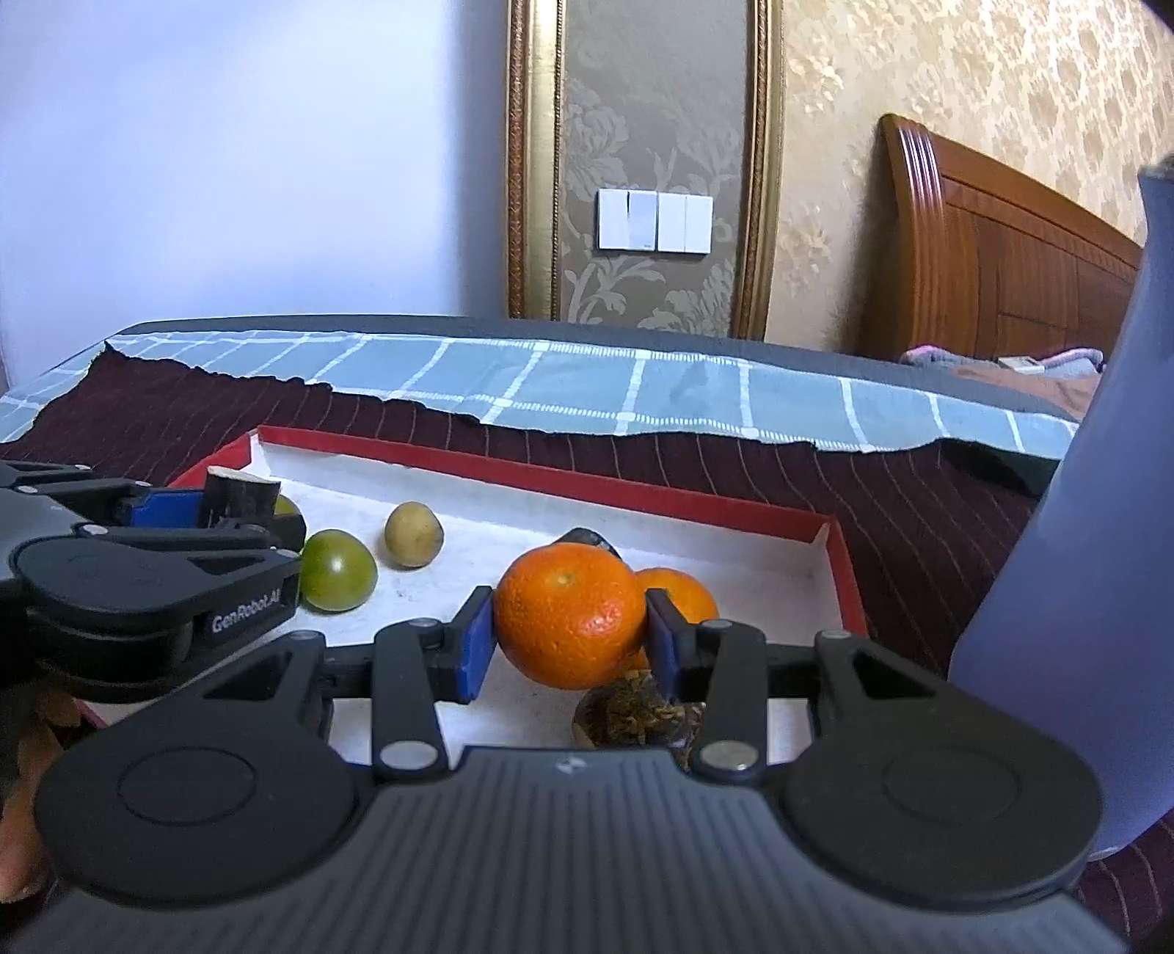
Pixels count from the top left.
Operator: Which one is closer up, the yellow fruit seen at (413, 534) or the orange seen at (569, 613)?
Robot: the orange
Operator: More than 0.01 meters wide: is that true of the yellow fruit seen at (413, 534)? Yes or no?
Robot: yes
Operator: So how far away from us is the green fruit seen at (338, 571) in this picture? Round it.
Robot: ~20 centimeters
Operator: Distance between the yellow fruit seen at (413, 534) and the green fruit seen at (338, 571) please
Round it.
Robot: ~4 centimeters
